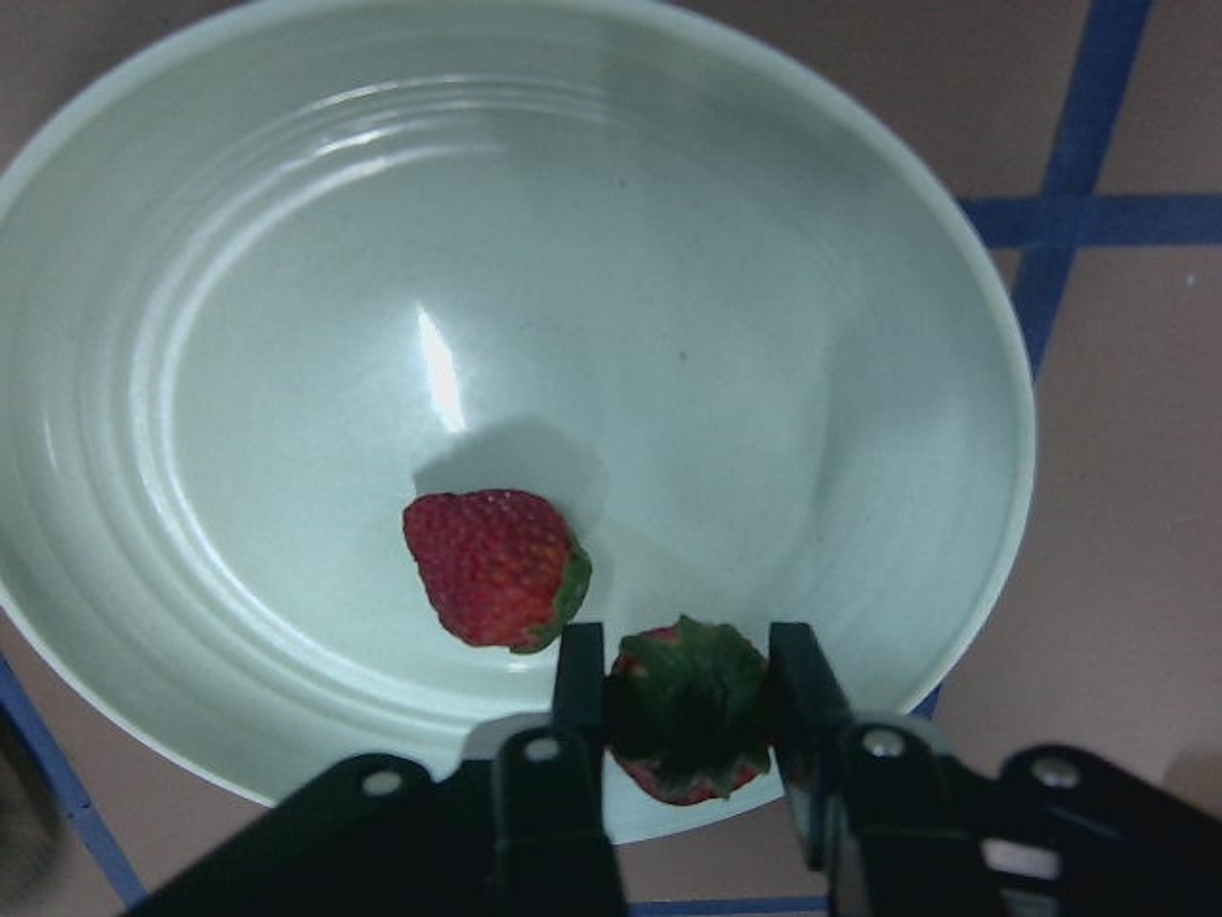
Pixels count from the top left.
In camera terms, the target is the strawberry at [503, 564]: what left/right, up/down and forward/back move should the plate at [346, 258] make to get there? Measure in millimetres. No need to be exact.
25mm to the right, 54mm down, 16mm forward
Would the strawberry at [503, 564] turn out narrow enough for fingers spreading to 70mm?
yes
